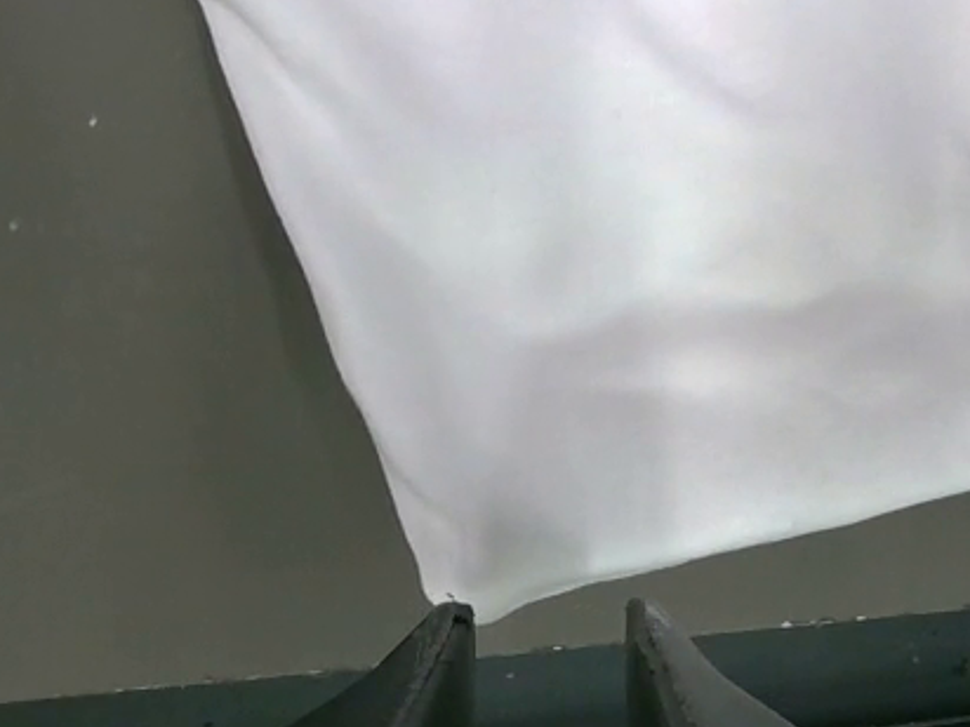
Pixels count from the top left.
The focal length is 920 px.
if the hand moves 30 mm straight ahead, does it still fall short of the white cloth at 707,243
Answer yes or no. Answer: yes
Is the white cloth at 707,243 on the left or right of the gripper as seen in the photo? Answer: right
